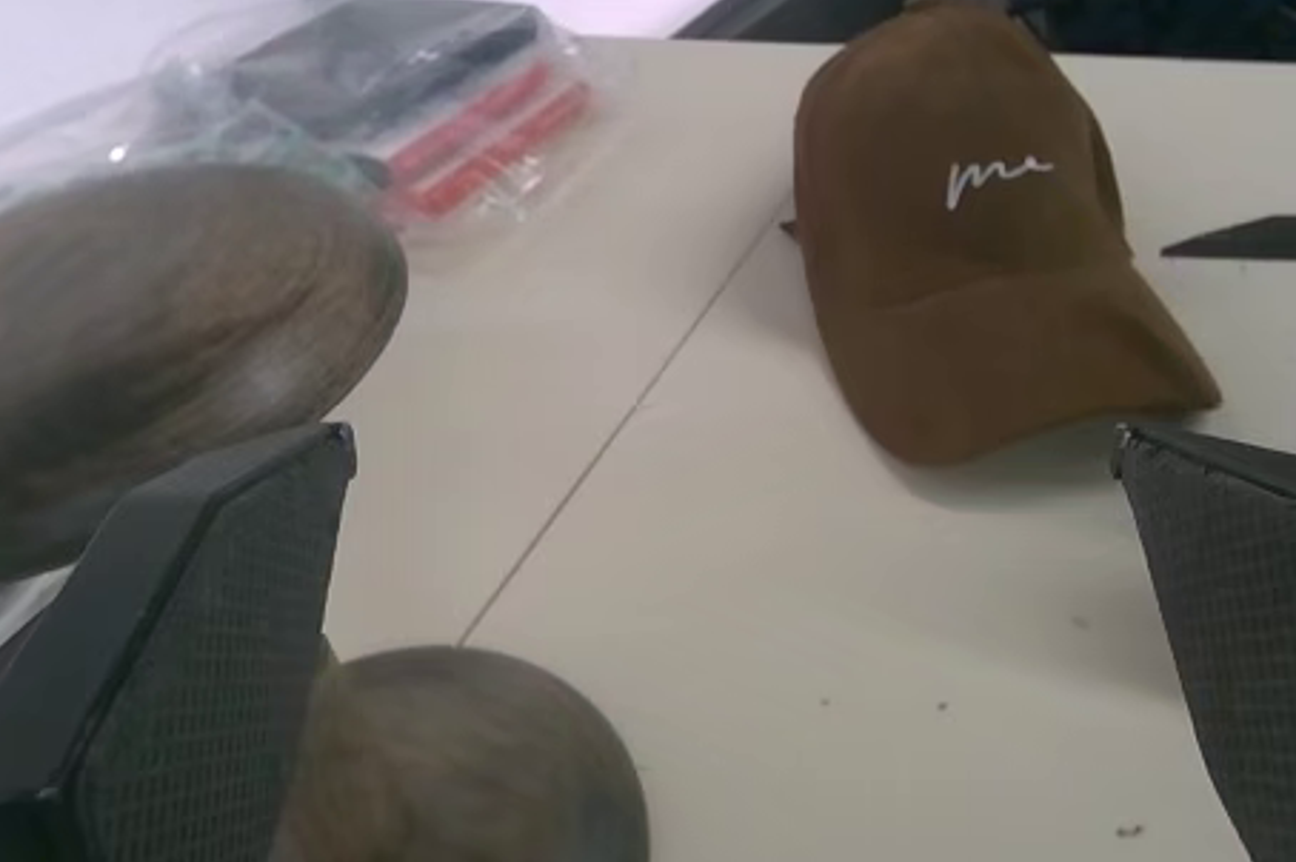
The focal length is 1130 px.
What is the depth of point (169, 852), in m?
0.065
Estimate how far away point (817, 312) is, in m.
0.488
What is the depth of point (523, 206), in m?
0.619
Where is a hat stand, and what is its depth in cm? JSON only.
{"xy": [135, 323], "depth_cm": 17.7}
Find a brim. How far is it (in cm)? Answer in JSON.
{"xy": [954, 375], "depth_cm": 41.0}
